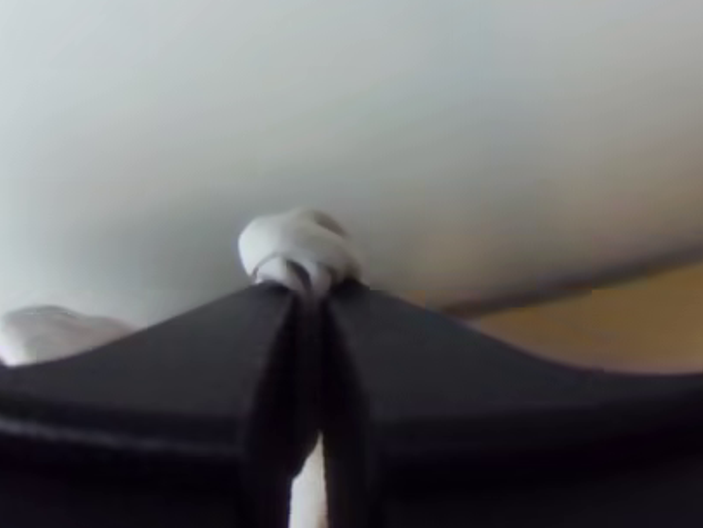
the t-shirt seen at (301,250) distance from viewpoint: 10.4 cm
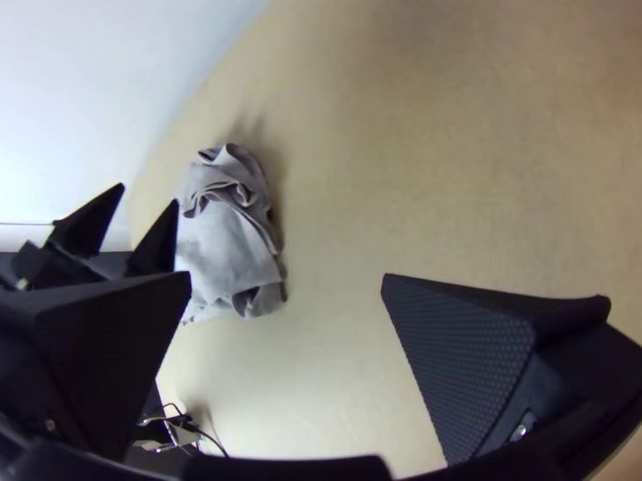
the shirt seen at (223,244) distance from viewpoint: 35.9 cm
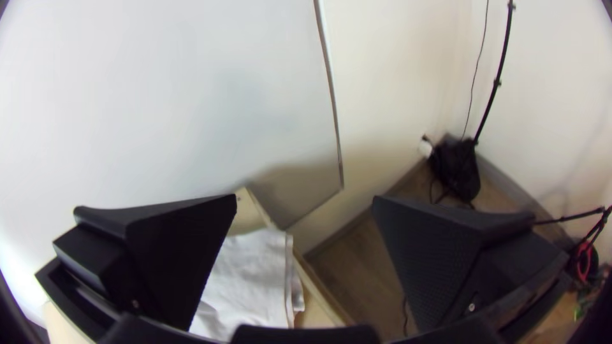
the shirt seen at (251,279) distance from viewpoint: 28.1 cm
